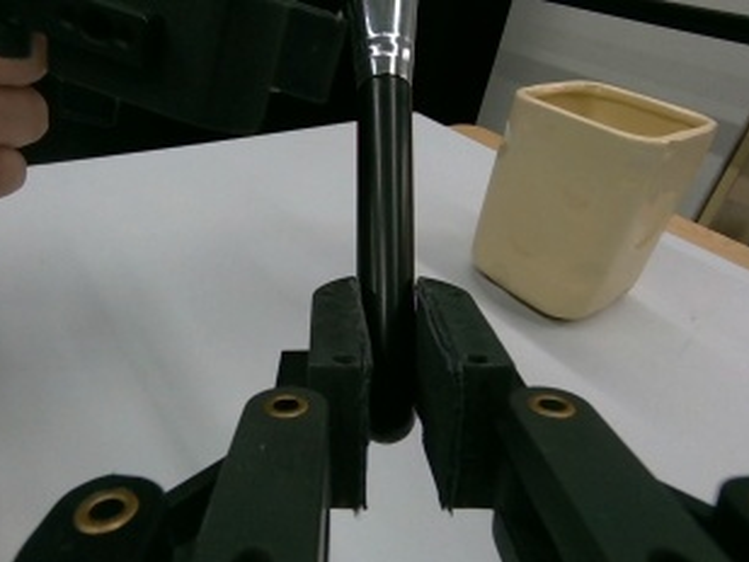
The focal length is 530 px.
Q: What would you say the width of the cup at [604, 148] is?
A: 9.4 centimetres.
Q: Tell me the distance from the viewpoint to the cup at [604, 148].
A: 23.9 centimetres.
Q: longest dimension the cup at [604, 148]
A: 13.4 centimetres.
